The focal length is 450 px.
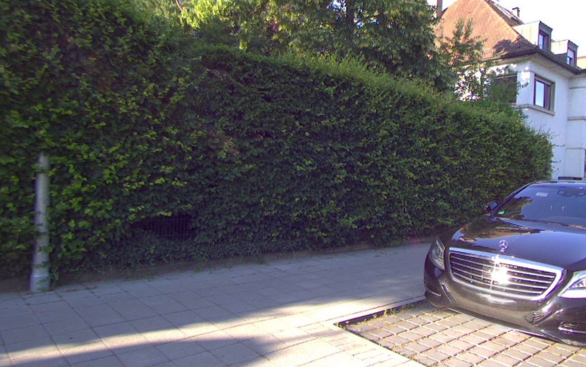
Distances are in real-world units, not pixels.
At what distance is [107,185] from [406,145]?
5.30 meters

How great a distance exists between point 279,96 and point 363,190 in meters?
2.33

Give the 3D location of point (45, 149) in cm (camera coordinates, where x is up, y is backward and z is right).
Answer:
(34, -477, -256)

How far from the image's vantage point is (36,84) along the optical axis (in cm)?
463

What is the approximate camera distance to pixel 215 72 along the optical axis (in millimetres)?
6005

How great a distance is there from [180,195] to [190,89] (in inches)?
51.6

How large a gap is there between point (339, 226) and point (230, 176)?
7.39ft

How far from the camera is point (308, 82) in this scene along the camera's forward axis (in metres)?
6.79

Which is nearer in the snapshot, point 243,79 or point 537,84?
point 243,79

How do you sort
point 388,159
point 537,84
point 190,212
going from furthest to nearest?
1. point 537,84
2. point 388,159
3. point 190,212

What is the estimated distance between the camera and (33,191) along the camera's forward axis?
193 inches

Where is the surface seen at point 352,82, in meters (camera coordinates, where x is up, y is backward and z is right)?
(1.57, -7.18, 0.97)

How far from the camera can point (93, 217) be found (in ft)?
16.7

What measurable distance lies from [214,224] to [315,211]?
5.63ft

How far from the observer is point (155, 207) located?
18.0 ft

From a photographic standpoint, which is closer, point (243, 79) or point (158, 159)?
point (158, 159)

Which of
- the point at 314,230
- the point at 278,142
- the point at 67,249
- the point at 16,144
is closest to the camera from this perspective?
the point at 16,144

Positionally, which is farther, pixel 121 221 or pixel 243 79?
pixel 243 79

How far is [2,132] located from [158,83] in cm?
168

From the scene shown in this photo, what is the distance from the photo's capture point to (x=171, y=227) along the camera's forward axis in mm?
6266

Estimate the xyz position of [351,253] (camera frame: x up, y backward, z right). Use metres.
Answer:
(-1.14, -7.56, 1.00)

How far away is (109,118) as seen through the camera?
16.7 feet

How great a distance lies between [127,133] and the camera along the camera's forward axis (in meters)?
5.24
